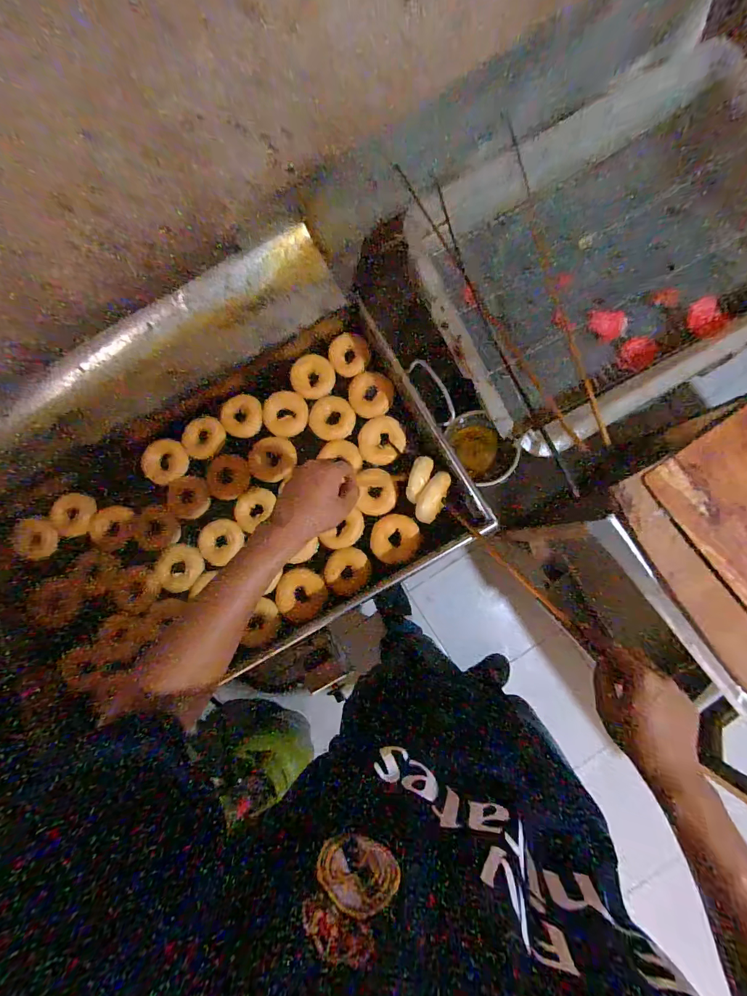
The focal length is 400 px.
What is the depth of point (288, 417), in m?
0.804
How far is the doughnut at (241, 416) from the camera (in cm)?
81.0
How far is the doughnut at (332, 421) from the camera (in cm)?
80.8
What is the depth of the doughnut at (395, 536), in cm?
75.0
